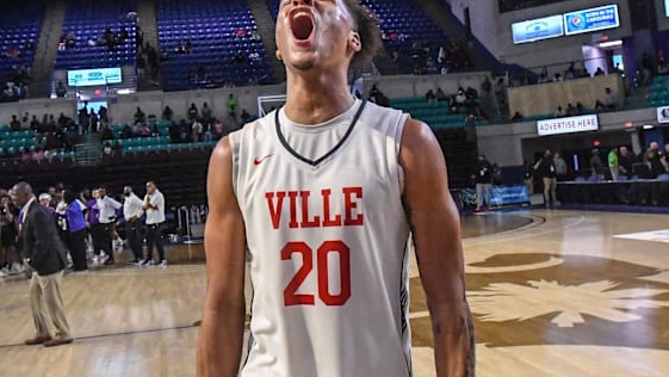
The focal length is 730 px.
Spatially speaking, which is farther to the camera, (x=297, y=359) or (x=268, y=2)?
(x=268, y=2)

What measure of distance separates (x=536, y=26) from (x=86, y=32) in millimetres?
19034

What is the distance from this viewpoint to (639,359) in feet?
16.3

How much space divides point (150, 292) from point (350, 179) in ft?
31.0

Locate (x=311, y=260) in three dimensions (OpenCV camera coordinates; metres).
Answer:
(-0.05, 0.16, 1.59)

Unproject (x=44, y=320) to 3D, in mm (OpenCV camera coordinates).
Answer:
(-2964, 1349, 7510)

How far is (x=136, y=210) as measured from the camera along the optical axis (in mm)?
14074

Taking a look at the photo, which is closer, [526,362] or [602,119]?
[526,362]

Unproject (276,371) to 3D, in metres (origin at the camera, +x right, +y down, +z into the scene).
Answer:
(-0.13, 0.40, 1.60)

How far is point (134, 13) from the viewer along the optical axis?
3383cm

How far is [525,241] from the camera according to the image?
12744mm

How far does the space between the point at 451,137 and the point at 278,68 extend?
7.87 meters

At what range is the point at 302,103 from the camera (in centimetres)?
173

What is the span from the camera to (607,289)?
764 centimetres

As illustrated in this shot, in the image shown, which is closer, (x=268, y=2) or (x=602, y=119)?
(x=602, y=119)

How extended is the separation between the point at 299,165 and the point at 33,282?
21.6 ft

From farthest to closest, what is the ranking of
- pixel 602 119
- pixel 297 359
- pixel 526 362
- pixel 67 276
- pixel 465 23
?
pixel 465 23
pixel 602 119
pixel 67 276
pixel 526 362
pixel 297 359

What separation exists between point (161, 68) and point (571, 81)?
15.7m

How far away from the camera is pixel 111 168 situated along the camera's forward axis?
73.1 ft

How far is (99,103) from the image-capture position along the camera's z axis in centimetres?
2763

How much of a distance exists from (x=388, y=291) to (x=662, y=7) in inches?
1194

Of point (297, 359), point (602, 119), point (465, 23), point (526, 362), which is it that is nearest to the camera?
point (297, 359)

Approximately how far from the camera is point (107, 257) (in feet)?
51.0
